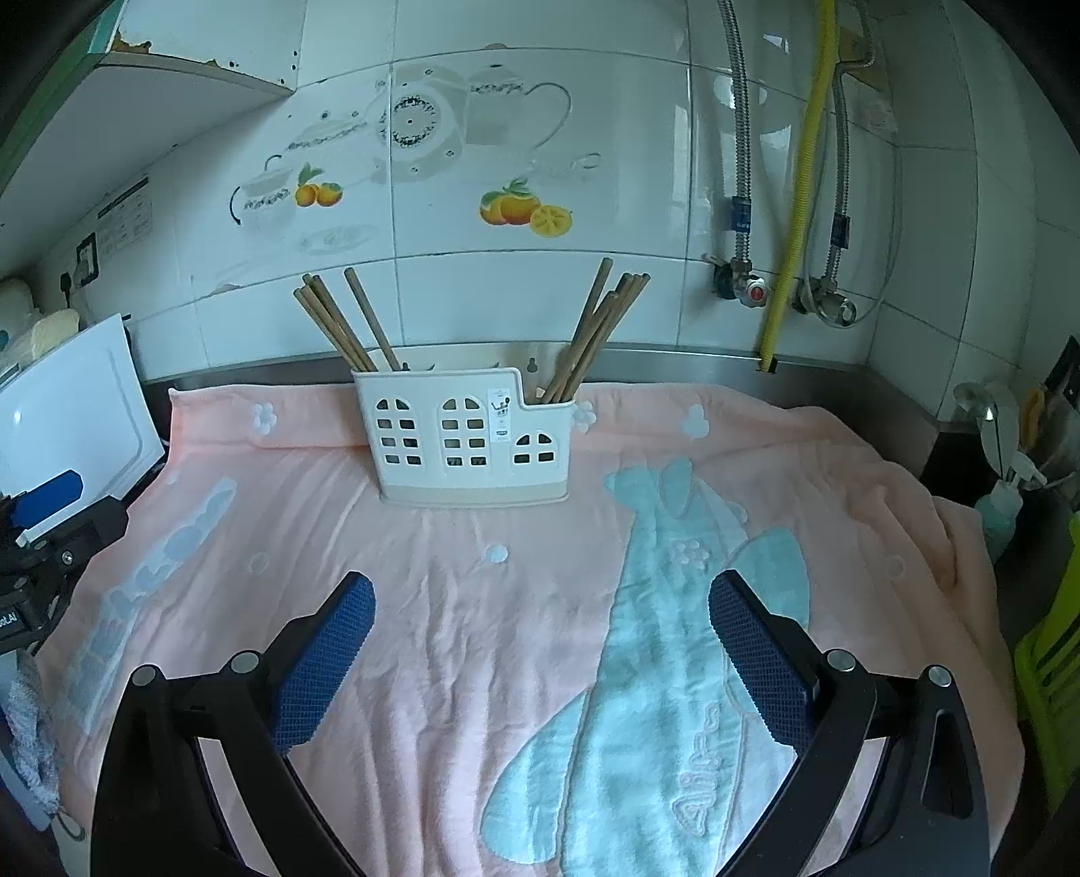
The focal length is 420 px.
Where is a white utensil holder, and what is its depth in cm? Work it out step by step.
Location: (455, 440)
Edge pixels: (369, 441), (570, 435)
Size in pixels = √((570 - 369)² + (441 - 435)²) = 201 px
Real size ≈ 18.7 cm
Depth = focal length · real size / size in pixels = 420 · 18.7 / 201 = 39.1 cm
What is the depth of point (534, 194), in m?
0.379
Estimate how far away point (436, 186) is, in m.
0.370
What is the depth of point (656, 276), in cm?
43.0
